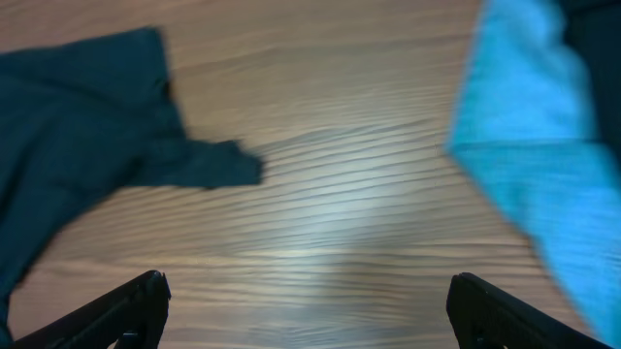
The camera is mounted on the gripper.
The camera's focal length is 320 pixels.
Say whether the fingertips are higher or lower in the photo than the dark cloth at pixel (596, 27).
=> Lower
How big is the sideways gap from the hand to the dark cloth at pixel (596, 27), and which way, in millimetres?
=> 251 mm right
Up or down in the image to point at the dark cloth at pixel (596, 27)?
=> Up
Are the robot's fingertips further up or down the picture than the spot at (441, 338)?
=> Up
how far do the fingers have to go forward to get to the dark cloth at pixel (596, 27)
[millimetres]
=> 233 mm
